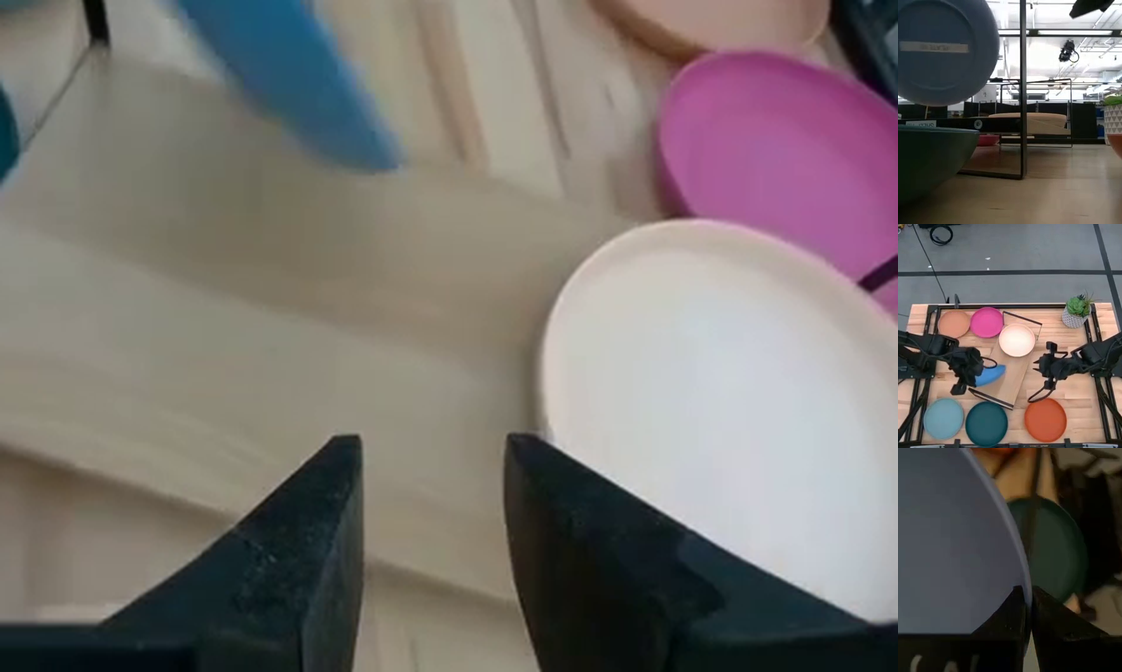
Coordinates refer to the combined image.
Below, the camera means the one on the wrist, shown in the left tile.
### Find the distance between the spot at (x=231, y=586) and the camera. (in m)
Its depth is about 0.061 m.

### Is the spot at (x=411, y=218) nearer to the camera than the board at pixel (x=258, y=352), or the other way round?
Looks like the board at pixel (x=258, y=352).

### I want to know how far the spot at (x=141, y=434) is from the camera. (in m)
It's roughly 0.274 m from the lens.

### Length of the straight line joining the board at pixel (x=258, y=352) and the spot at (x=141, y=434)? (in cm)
I get 5.6 cm.

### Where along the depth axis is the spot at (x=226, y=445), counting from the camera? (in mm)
Somewhere near 281 mm.

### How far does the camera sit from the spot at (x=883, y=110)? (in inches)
Roughly 20.3 in.

